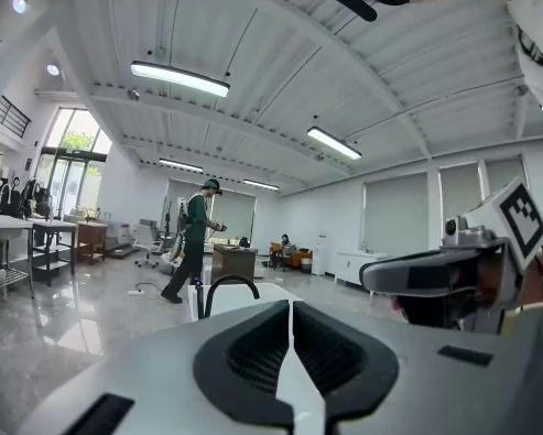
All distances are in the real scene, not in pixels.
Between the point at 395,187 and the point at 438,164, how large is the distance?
3.709ft

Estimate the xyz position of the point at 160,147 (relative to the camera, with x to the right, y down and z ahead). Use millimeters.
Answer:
(-3040, -1889, 3955)

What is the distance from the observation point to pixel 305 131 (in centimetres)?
293.0

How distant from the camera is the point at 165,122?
2995mm

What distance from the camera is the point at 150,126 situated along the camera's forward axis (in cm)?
309.5

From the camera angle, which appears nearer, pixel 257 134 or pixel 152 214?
pixel 257 134

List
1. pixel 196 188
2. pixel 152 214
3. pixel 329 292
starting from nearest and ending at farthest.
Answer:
pixel 329 292 < pixel 152 214 < pixel 196 188

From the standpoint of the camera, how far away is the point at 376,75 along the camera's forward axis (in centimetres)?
142.2

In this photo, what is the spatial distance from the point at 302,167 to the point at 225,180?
109.73 inches

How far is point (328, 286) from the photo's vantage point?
139.83 inches

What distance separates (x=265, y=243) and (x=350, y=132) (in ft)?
13.722

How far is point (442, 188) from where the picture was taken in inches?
92.98

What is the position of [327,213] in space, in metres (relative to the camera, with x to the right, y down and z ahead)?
(1.753, -0.141, 5.000)

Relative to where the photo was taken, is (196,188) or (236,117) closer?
(236,117)

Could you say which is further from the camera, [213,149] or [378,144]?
[213,149]

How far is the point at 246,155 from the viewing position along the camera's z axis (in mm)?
4360

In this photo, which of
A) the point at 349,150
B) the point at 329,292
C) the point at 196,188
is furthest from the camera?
the point at 196,188

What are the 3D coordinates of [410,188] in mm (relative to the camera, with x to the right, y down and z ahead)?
(3126, -670, 2998)

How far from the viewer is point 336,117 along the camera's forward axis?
2.387 metres

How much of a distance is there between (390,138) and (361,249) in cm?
274.8

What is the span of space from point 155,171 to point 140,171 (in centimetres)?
53.0

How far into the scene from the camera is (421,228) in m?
2.687

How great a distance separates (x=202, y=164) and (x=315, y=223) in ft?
13.206
